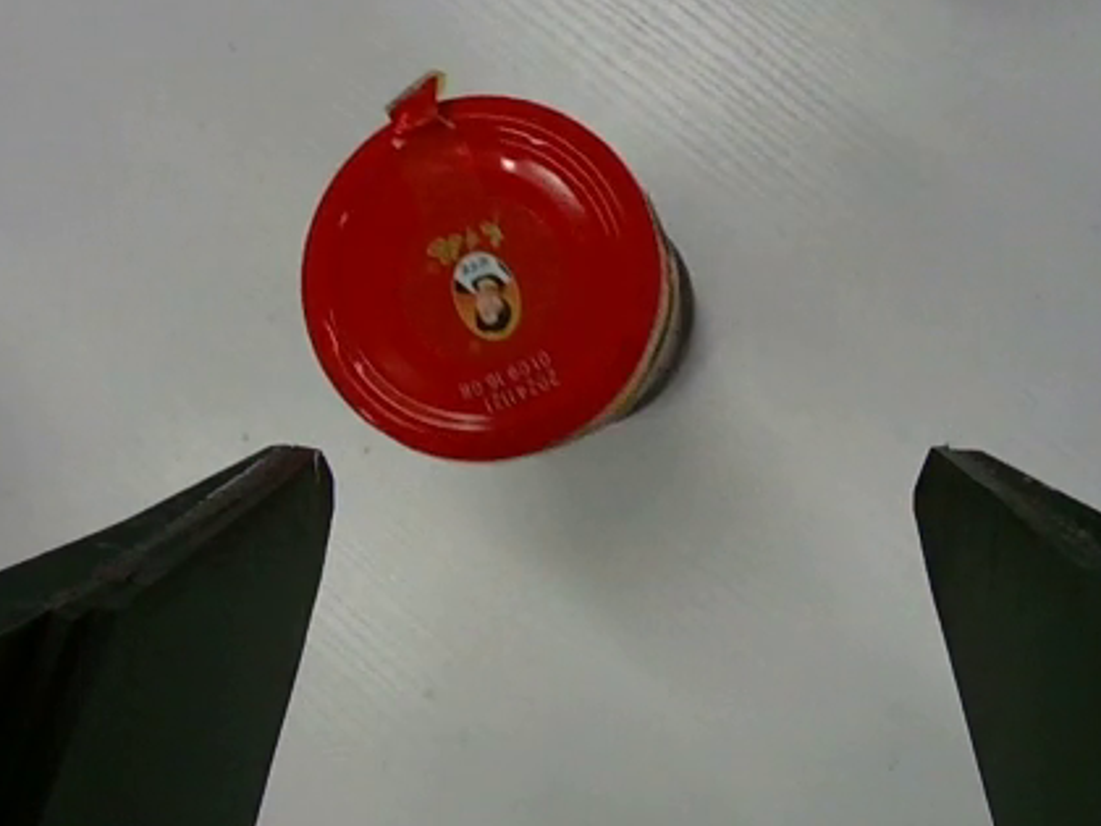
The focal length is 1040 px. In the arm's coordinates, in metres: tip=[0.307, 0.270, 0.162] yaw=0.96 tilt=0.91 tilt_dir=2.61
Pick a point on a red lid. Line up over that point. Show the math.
Red lid: at (483, 276)
Where the gripper would land: (685, 426)
Error right in the picture ≈ -0.027 m
Error up in the picture ≈ 0.031 m
Picture right, in the arm's axes = (cos(yaw), sin(yaw)) = (cos(0.96), sin(0.96)) = (0.574, 0.819)
Picture up, in the arm's axes = (-sin(yaw), cos(yaw)) = (-0.819, 0.574)
Move = error right · picture right + error up · picture up = -0.027 · (0.574, 0.819) + 0.031 · (-0.819, 0.574) = (-0.041, -0.004) m
New position = tip + move = (0.307, 0.270) + (-0.041, -0.004) = (0.266, 0.266) m
Length of the move = √((-0.041)² + (-0.004)²) = 0.041 m
Lined up to begin with (within 0.02 m)? 0.041 ≥ 0.02, so no
